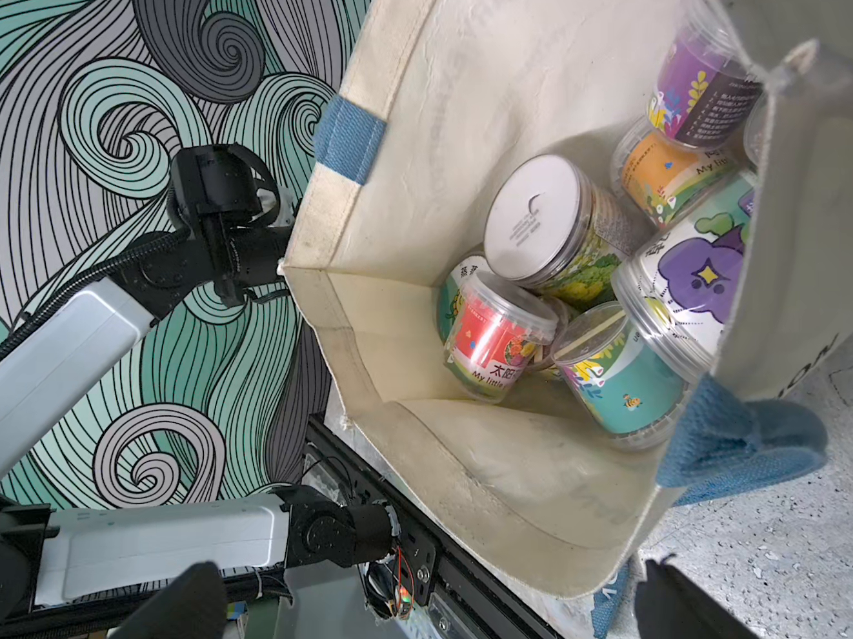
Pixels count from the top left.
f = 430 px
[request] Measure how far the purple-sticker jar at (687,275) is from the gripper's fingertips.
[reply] 213 millimeters
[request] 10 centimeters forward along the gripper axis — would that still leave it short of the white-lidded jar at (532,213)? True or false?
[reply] true
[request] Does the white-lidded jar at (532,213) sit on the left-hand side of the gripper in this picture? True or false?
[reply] false
